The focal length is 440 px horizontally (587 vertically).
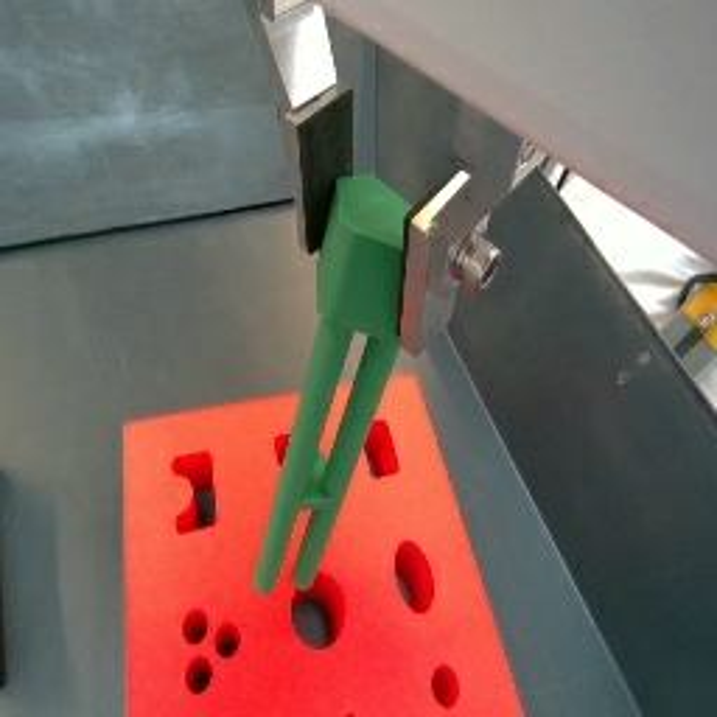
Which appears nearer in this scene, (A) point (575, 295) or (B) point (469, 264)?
(B) point (469, 264)

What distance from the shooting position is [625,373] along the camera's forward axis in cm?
33.8

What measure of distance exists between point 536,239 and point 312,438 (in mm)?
304

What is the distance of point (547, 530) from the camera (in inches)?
15.63

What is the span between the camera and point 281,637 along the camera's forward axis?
0.268 m

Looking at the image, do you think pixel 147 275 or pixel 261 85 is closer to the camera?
pixel 147 275

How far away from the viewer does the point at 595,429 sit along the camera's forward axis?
1.180 ft

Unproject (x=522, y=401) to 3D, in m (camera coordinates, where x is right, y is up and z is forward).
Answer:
(0.163, -0.031, 0.413)

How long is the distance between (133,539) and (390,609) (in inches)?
6.68

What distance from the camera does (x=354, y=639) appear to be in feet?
0.906

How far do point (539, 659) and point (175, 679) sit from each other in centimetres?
27.2

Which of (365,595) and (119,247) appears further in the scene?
(119,247)

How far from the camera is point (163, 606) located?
26.2cm

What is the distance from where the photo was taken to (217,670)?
253 mm

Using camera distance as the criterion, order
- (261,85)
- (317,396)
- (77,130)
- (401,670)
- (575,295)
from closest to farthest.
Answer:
1. (317,396)
2. (401,670)
3. (575,295)
4. (77,130)
5. (261,85)

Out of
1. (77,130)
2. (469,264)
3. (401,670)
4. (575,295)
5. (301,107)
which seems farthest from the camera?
(77,130)

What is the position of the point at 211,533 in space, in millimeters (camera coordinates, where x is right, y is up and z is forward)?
(-91, -86, 286)

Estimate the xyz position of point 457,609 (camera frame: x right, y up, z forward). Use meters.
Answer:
(0.074, -0.129, 0.299)

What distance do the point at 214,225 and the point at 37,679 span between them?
0.334 metres

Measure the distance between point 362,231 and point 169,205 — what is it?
1.275ft

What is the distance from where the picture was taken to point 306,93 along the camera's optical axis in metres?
0.134

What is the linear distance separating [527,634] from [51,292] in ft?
1.545

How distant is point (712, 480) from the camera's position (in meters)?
0.298
